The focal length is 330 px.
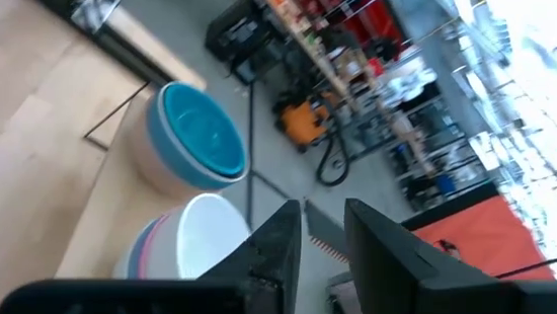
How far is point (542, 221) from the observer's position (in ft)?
14.043

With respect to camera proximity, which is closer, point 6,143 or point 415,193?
point 6,143

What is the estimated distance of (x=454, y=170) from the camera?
537.1 centimetres

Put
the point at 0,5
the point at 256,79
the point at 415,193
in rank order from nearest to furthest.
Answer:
the point at 0,5, the point at 256,79, the point at 415,193

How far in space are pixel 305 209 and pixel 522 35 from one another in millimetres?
3905

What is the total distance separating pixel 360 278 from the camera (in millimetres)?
87

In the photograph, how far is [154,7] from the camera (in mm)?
2701

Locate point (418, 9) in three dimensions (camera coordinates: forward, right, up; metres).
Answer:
(4.862, 2.125, 2.232)

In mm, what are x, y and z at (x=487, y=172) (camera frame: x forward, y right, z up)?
(5032, 3299, -248)

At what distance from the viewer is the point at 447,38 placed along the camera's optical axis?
4917mm

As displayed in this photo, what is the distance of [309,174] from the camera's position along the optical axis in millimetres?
3570

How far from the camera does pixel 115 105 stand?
684 millimetres

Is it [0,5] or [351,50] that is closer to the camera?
[0,5]

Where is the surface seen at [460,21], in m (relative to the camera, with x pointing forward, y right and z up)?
(4.752, 2.706, 2.012)

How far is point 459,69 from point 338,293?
4062 millimetres

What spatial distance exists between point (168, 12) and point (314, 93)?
155.2 cm

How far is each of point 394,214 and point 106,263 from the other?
5532mm

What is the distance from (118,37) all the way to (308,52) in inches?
102.62

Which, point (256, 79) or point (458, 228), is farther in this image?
point (458, 228)

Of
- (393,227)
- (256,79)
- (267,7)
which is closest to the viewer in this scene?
(393,227)

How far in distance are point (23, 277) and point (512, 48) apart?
18.584 ft

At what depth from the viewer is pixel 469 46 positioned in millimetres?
4828

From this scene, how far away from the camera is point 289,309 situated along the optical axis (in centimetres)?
7.2
